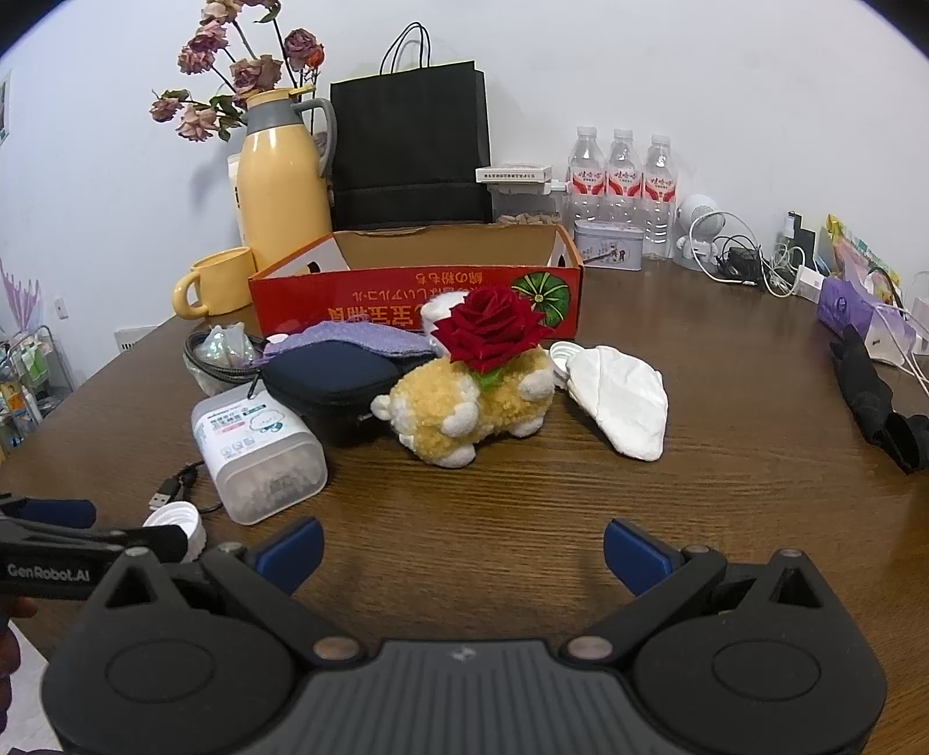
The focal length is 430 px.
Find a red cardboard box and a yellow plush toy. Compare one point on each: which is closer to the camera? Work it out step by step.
Red cardboard box: at (378, 276), depth ≈ 36.5 cm
Yellow plush toy: at (494, 381), depth ≈ 23.4 cm
Comparison: 23.4 < 36.5
Closer: yellow plush toy
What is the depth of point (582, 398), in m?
0.263
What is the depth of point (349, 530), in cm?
21.4
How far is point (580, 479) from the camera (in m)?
0.238
